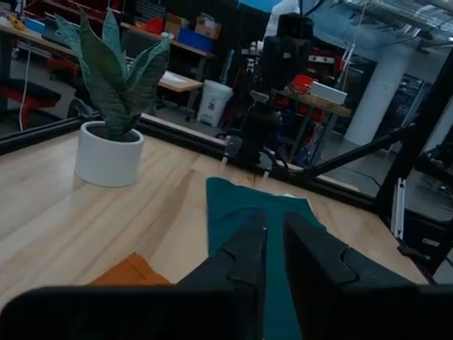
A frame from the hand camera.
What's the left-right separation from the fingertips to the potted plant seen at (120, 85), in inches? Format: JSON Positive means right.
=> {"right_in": -7.3}
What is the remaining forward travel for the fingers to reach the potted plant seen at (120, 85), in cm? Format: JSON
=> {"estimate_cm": 33.5}
